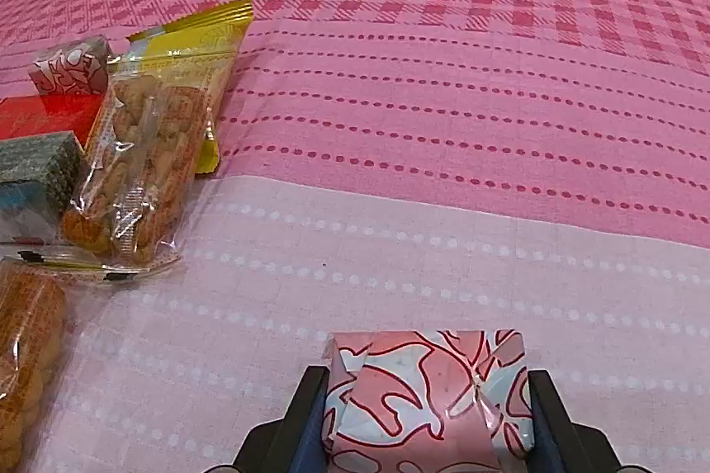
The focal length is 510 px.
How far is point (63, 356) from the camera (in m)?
0.13
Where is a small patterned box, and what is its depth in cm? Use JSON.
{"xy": [14, 187], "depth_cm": 13.1}
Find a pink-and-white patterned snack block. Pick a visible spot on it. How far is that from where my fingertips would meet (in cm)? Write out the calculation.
Where the fingertips would meet: pixel (429, 392), depth ≈ 12.9 cm
Pink-and-white patterned snack block: pixel (418, 407), depth ≈ 10.0 cm
Ahead = object depth − fingertip depth = 10.0 − 12.9 = -2.9 cm
Right of the fingertips ≈ -0.3 cm
Down from the fingertips ≈ -0.5 cm
Total distance = √(ahead² + right² + down²) = √((-2.9)² + (-0.3)² + (-0.5)²) = 3.0 cm
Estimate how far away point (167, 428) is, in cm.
11.6
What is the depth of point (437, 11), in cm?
26.4
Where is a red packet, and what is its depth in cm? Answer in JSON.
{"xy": [18, 116], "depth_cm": 19.0}
